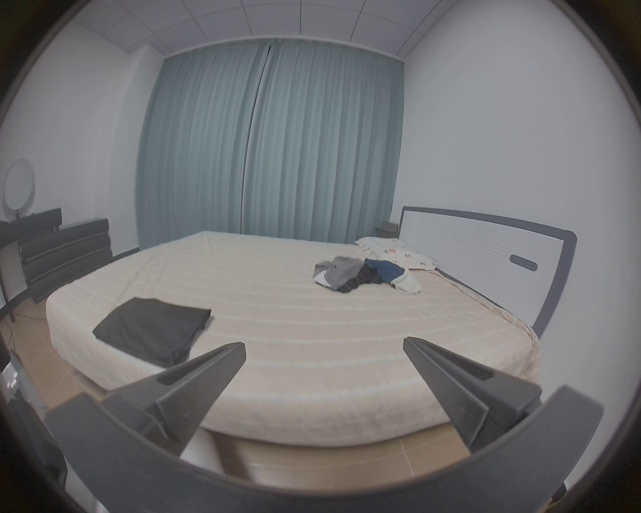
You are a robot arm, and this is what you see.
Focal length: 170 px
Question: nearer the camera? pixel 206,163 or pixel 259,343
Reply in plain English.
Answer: Pixel 259,343 is closer to the camera.

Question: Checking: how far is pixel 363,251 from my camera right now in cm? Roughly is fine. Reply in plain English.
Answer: It's about 144 centimetres away.

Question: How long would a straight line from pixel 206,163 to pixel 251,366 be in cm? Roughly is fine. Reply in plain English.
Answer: approx 211 centimetres

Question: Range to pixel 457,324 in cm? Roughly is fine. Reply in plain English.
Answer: About 52 centimetres.

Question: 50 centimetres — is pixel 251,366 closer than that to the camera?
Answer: yes

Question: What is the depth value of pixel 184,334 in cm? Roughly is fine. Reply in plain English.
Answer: It's about 34 centimetres away.

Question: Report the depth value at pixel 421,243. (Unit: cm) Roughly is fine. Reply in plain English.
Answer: Approximately 130 centimetres.

